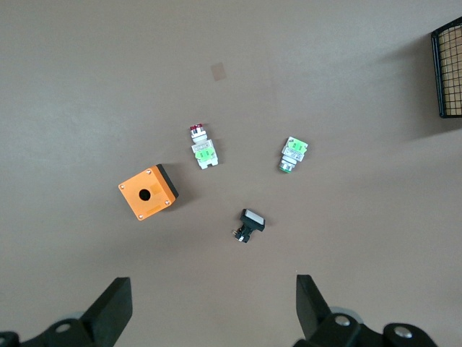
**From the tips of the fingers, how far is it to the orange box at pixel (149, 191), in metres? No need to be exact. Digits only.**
0.37

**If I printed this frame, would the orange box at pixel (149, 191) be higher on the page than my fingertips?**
yes

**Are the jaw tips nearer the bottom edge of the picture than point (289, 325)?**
no

